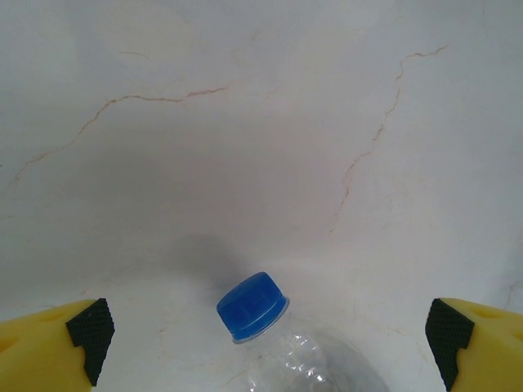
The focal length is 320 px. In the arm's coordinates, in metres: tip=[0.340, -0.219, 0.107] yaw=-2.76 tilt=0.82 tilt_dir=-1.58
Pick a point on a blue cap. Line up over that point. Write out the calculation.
Blue cap: at (252, 306)
Spot straight below the gripper: (221, 307)
Gap right in the image ≈ 0.012 m
Gap up in the image ≈ 0.001 m
Image right, in the arm's axes = (cos(yaw), sin(yaw)) = (cos(-2.76), sin(-2.76)) = (-0.928, -0.372)
Image up, in the arm's axes = (-sin(yaw), cos(yaw)) = (0.372, -0.928)
Move = gap right · image right + gap up · image up = 0.012 · (-0.928, -0.372) + 0.001 · (0.372, -0.928) = (-0.011, -0.005) m
Target = tip + move = (0.340, -0.219) + (-0.011, -0.005) = (0.329, -0.224) m
Distance to move = √((-0.011)² + (-0.005)²) = 0.012 m
Lined up before the move (within 0.02 m)? 0.012 < 0.02, so yes
